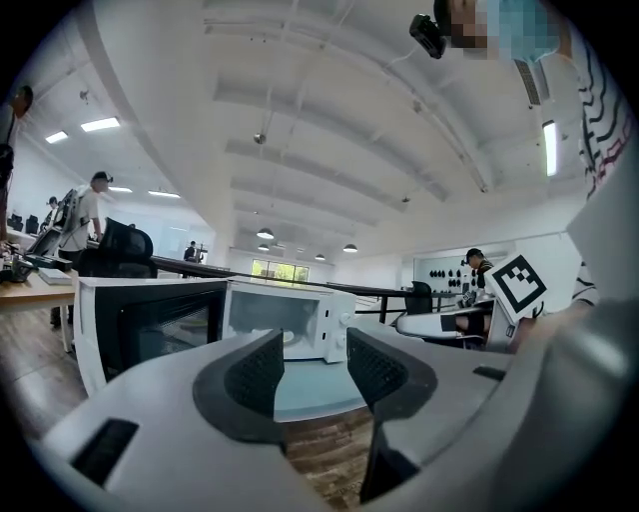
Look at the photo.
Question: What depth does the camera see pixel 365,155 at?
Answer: 2.9m

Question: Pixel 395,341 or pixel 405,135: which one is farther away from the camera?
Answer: pixel 405,135

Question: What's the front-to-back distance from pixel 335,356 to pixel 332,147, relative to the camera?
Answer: 2.3m

